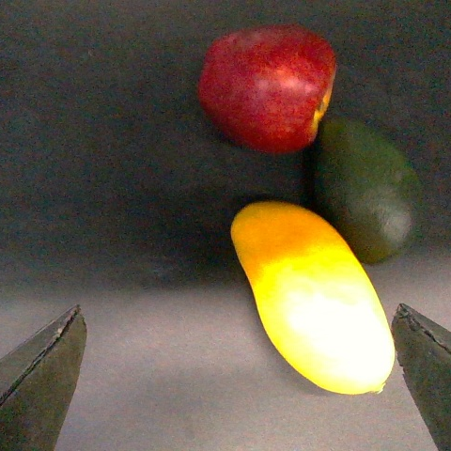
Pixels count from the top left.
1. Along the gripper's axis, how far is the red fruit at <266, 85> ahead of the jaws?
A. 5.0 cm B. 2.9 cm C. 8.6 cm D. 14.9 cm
D
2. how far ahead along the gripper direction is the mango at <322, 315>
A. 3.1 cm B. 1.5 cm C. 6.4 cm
C
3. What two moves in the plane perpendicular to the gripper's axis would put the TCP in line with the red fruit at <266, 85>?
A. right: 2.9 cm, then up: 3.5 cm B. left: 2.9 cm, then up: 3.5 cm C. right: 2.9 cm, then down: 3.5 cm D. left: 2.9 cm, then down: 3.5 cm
A
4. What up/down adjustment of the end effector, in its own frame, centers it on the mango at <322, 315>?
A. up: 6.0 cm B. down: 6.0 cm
B
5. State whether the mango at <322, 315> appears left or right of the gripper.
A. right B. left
A
